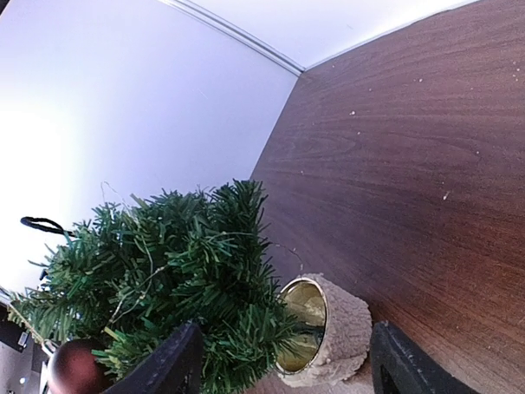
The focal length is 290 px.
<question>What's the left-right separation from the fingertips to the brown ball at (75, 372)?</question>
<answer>About 114 mm to the left.</answer>
